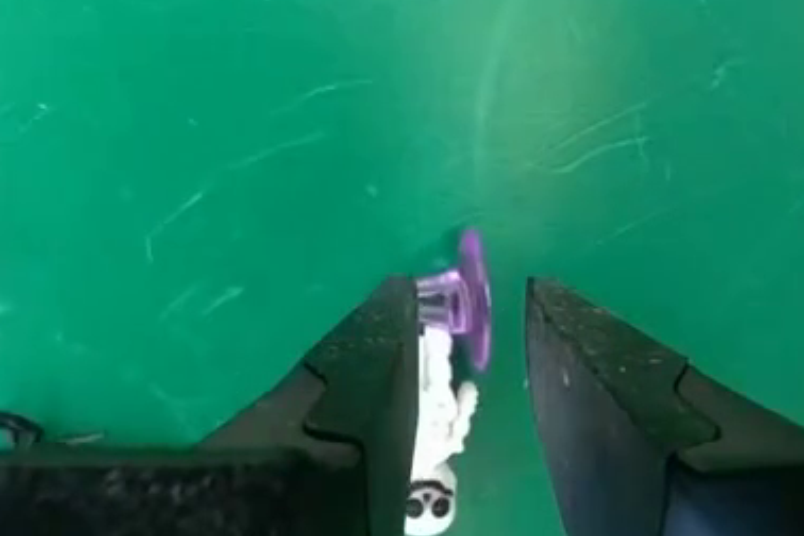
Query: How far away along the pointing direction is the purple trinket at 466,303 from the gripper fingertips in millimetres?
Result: 13
